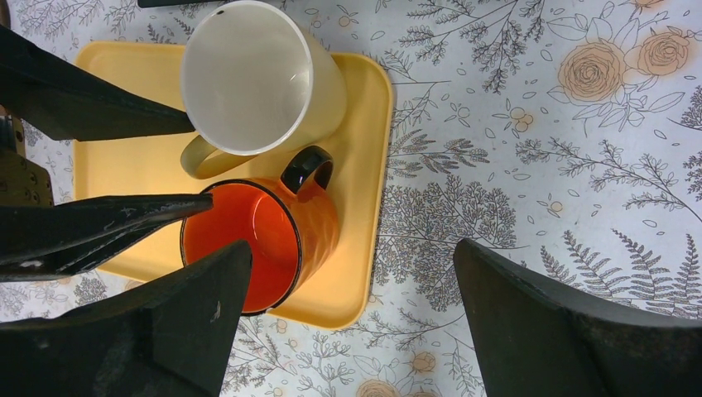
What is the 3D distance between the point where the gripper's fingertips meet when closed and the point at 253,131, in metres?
0.136

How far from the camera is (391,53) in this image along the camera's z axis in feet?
0.886

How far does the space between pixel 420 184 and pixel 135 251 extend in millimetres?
289

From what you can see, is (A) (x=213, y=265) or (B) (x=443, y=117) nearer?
(A) (x=213, y=265)

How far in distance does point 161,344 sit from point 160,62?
317mm

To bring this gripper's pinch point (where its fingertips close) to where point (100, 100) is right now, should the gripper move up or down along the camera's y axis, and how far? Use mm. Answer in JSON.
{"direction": "up", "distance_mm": 67}

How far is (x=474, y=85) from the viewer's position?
258 millimetres

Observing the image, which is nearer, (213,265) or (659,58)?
(213,265)

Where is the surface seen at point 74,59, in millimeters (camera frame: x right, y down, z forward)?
(-275, -142, 349)

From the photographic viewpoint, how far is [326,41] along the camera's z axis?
0.925 ft

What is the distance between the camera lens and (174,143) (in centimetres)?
32.8

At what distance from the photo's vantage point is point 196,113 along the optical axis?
8.12 inches

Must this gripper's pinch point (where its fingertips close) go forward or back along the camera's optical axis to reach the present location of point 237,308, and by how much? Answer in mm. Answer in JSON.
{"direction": "back", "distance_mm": 20}

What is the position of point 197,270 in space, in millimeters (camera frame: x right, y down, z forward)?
(-46, 20, 105)

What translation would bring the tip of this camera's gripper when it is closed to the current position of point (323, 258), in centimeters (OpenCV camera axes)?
(-2.2, 2.2, 11.2)

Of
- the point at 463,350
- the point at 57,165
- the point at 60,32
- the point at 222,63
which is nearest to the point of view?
the point at 222,63

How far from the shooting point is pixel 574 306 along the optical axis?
7.6cm

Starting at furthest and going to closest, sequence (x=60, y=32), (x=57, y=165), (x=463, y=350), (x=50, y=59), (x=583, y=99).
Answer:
(x=57, y=165) → (x=60, y=32) → (x=463, y=350) → (x=583, y=99) → (x=50, y=59)

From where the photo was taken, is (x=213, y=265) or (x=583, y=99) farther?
(x=583, y=99)

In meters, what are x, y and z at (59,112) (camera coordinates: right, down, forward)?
(-0.141, -0.043, 0.169)

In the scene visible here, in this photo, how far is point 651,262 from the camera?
242mm

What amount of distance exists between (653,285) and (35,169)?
380mm

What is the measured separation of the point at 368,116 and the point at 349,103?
1.8cm

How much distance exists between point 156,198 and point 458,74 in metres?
0.214

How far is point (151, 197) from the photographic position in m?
0.178

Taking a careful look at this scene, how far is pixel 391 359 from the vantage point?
302mm

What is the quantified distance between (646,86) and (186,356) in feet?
0.968
